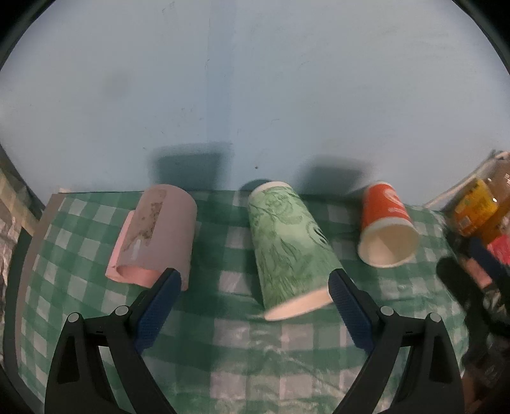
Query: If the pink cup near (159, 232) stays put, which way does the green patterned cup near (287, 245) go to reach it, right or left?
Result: left
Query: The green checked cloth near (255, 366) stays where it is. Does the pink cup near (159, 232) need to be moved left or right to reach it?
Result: right
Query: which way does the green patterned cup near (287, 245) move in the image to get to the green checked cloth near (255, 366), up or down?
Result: down
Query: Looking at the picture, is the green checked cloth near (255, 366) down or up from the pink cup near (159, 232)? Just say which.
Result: down
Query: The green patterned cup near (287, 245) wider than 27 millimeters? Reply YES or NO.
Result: YES
